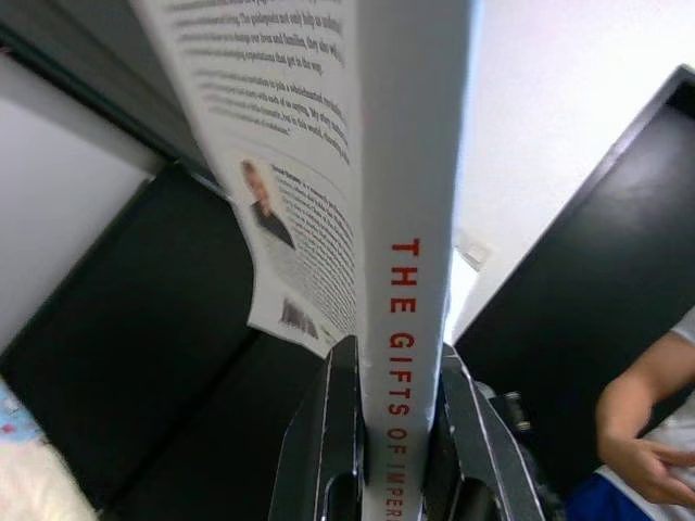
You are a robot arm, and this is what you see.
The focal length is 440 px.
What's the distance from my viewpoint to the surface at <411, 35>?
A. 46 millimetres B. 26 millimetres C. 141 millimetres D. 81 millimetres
A
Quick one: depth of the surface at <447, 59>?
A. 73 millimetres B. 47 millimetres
B
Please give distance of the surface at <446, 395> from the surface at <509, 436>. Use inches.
0.5 inches
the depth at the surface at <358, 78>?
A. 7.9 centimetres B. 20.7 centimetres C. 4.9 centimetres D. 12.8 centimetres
C
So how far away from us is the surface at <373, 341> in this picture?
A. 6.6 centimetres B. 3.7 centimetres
A
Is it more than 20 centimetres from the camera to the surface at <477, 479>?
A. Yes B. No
B
